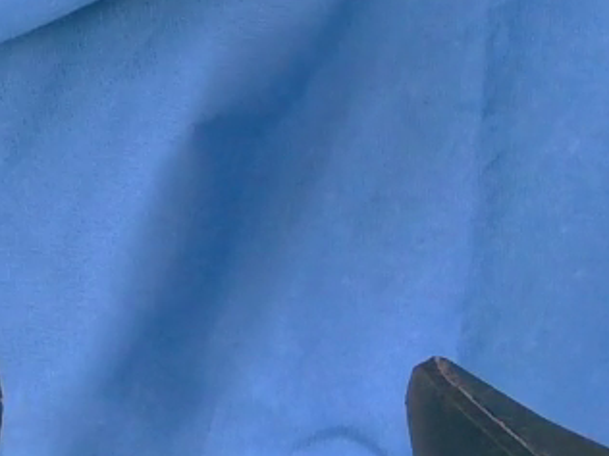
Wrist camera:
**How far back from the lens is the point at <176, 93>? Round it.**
~24 cm

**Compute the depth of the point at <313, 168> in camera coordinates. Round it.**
~28 cm

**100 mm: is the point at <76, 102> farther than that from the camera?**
yes

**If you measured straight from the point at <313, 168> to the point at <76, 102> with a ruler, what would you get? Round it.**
~8 cm

